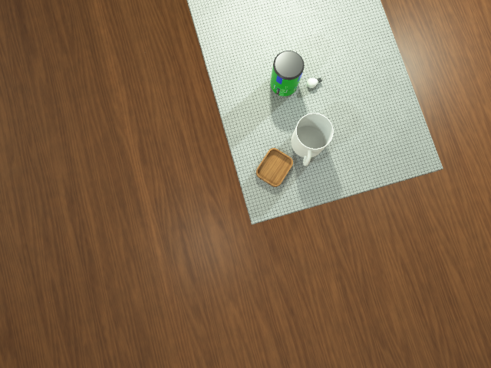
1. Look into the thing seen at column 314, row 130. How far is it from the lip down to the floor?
9 cm
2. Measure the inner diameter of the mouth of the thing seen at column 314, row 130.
8 cm
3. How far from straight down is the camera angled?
8 deg
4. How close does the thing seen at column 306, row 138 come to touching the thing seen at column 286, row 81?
9 cm
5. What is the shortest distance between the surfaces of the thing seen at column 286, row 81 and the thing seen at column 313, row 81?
2 cm
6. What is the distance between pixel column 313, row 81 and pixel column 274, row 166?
24 cm
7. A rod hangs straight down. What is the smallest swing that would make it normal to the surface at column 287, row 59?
0 deg
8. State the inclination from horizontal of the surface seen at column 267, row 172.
0 deg
